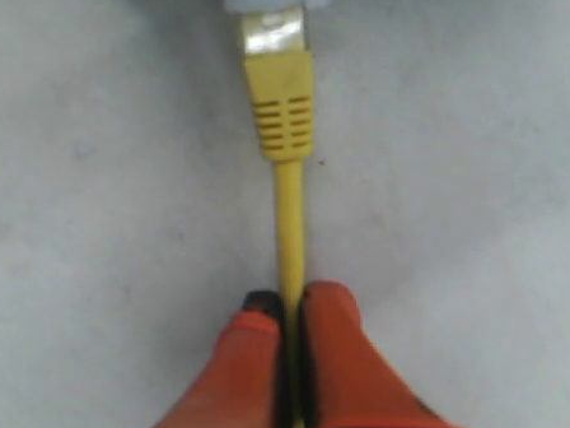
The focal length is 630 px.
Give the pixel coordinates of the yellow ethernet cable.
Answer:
(288, 210)

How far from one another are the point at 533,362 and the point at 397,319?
3.9cm

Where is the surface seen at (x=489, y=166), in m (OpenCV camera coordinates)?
(0.045, -0.011, 0.139)

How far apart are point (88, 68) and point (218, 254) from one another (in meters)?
0.046

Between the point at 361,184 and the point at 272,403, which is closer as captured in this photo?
the point at 272,403

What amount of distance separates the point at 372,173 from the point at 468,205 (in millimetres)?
24

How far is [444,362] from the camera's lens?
0.501 ft

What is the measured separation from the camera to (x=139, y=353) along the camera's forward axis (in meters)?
0.137

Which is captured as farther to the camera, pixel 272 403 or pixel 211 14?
pixel 211 14

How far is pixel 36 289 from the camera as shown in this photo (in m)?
0.129

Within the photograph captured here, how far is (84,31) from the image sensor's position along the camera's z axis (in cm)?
11.5

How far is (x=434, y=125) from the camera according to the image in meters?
0.134

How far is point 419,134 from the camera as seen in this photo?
0.134 meters

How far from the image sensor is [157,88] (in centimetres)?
12.1

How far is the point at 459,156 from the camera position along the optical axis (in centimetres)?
13.7

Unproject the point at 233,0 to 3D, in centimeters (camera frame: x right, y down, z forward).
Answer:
(-0.8, -3.3, 9.6)

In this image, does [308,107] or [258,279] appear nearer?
[308,107]

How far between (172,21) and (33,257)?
0.179 ft
